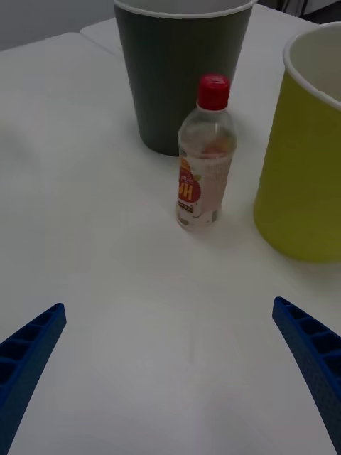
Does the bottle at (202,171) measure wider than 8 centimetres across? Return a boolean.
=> false
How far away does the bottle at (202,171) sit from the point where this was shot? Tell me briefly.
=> Measured from the camera, the bottle at (202,171) is 31.8 centimetres away.
